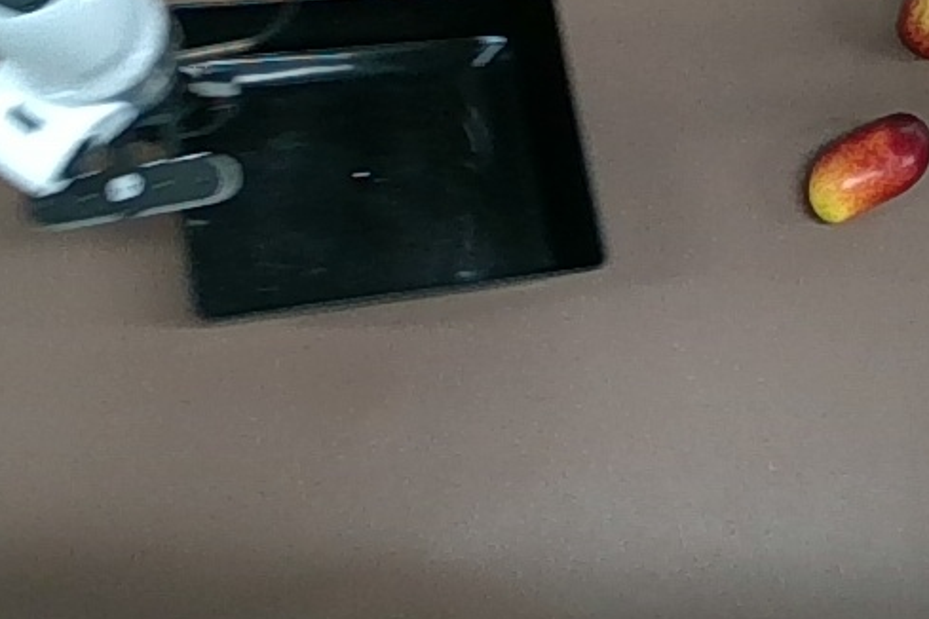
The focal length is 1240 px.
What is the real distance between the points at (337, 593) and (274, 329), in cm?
21.8
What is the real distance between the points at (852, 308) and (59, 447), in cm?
67.7
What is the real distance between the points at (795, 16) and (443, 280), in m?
0.415
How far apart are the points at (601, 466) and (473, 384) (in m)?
0.123
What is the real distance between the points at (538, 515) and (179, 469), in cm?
29.6
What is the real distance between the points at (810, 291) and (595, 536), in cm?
27.8
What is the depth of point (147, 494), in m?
1.009
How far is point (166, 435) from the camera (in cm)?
102.5
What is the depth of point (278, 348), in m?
1.048
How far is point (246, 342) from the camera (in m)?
1.051
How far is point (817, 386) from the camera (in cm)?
103.8
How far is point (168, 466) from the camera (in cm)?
101.6
